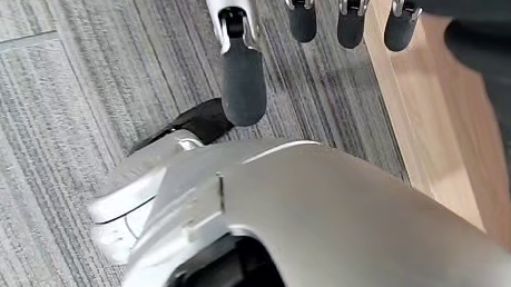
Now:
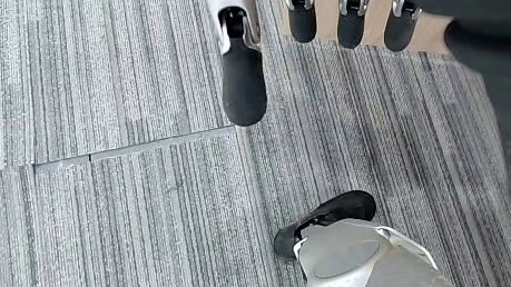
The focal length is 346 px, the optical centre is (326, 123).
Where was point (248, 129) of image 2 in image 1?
[77, 35]
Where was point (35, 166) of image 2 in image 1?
out of view
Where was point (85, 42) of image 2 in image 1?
out of view
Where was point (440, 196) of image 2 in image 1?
[301, 96]
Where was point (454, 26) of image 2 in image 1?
on the gripper
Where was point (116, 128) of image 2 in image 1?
out of view
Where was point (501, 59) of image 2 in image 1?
on the gripper
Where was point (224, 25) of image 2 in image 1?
on the gripper
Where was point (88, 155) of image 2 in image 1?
out of view
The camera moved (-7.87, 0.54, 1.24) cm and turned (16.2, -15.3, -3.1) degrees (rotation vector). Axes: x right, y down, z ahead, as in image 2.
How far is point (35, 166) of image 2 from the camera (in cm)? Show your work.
In image 1: out of view, so can't triangulate
Depth by eye ~ 54.0 cm
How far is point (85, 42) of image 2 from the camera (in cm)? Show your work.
In image 1: out of view, so can't triangulate
Depth by eye ~ 60.3 cm
